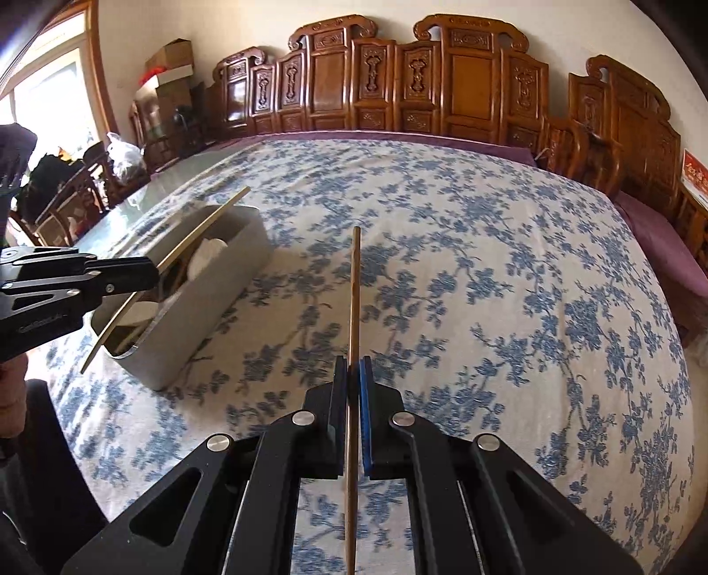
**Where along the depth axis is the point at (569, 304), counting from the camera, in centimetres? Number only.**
20.8

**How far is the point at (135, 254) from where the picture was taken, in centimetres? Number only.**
35.5

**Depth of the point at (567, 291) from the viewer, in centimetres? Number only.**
21.9

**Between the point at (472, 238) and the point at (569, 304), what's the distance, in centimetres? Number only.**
13.4

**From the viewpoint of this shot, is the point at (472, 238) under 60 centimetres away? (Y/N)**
Y

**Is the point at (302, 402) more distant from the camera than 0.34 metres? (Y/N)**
N

